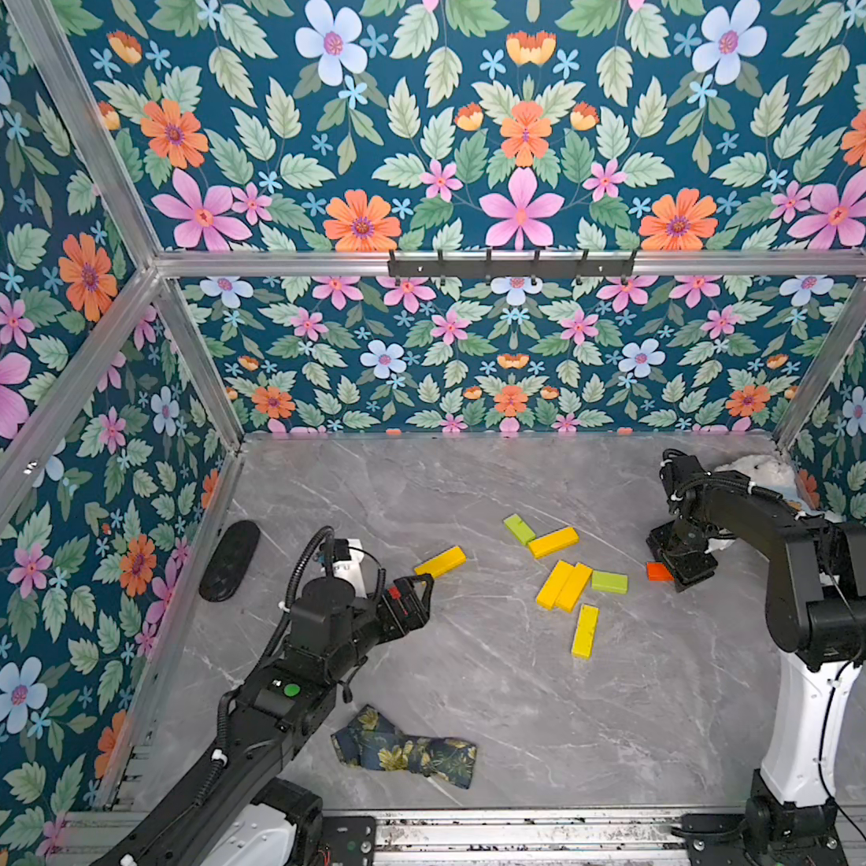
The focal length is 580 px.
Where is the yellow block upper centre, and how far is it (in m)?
(564, 538), 1.056 m
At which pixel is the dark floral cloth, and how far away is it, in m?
(370, 739), 0.807 m
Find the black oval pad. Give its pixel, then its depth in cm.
(235, 543), 101.9 cm
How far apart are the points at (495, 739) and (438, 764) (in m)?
0.097
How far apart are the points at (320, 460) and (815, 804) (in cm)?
98.3
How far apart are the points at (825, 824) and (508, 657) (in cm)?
45.3
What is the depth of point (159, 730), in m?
0.857
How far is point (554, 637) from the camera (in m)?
0.946
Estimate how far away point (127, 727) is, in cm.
90.1
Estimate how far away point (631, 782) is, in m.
0.807
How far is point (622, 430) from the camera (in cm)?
126.1
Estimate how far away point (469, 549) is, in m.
1.044
